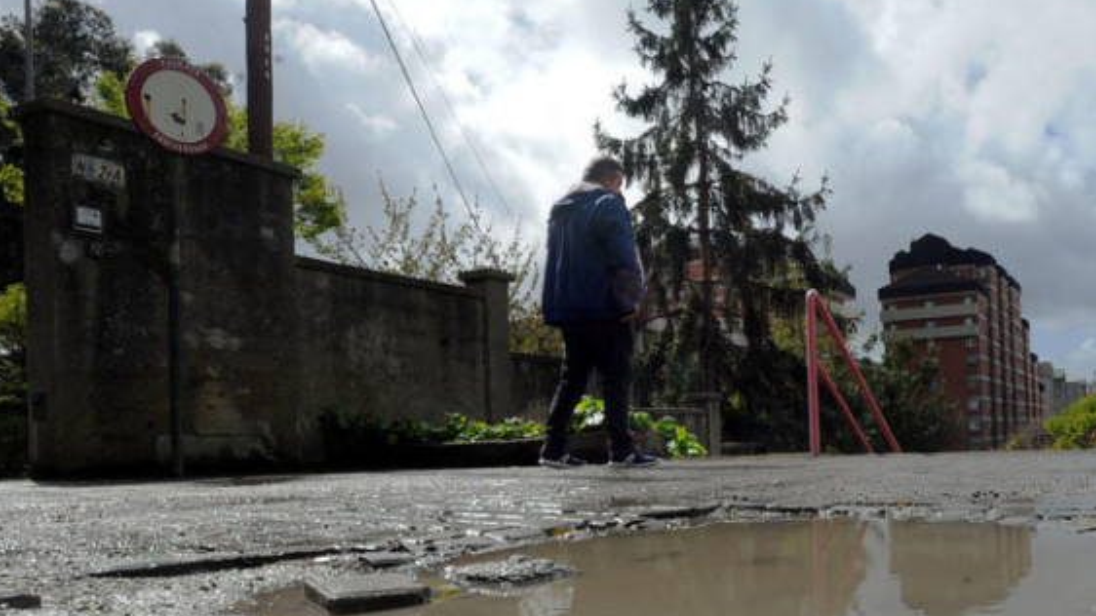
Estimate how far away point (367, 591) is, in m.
1.878
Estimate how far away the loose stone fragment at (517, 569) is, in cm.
216.8
